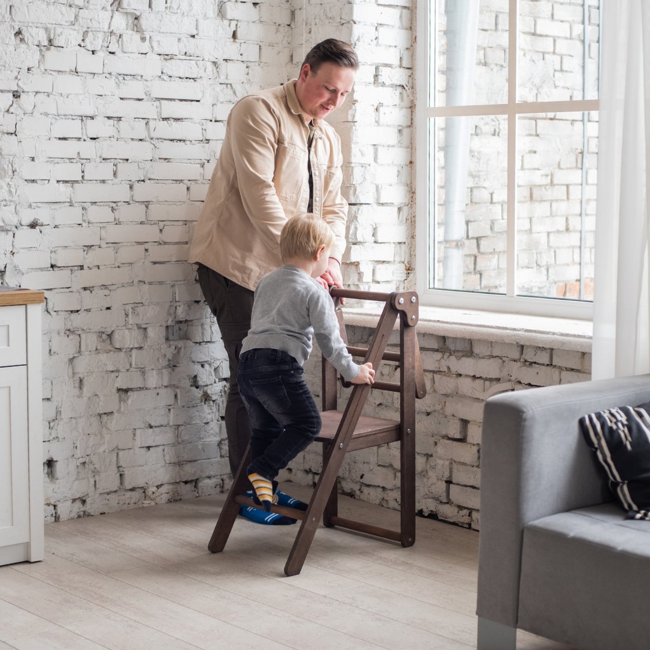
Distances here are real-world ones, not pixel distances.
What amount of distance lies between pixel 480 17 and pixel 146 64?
4.17 feet

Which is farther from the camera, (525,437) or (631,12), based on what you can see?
(631,12)

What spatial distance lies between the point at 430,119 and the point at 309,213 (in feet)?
3.01

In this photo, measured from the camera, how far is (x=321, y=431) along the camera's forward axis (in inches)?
123

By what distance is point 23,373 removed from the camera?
2.99 meters

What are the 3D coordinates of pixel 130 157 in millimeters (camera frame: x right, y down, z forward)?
(-727, -624, 3566)

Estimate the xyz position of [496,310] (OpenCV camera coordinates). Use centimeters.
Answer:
(65, -5, 362)

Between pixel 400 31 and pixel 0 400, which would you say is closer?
pixel 0 400

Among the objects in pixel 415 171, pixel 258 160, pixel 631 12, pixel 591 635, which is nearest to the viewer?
pixel 591 635

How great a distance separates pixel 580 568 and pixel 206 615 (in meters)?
1.05

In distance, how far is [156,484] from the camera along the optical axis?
3746 mm

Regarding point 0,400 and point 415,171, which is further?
point 415,171

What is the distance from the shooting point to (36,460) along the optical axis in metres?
3.04

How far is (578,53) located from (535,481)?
177 centimetres

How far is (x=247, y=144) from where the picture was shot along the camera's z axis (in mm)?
3281

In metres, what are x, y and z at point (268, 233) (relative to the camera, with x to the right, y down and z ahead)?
(-0.19, -0.31, 3.25)

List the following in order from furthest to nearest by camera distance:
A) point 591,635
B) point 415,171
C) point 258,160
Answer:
point 415,171
point 258,160
point 591,635

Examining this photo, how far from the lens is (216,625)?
8.39 ft

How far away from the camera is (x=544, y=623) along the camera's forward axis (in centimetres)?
223

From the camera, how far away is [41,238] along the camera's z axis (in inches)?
133

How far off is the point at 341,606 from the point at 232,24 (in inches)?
90.7

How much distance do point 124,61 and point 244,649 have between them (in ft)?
7.13

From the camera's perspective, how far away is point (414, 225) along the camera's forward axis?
392cm
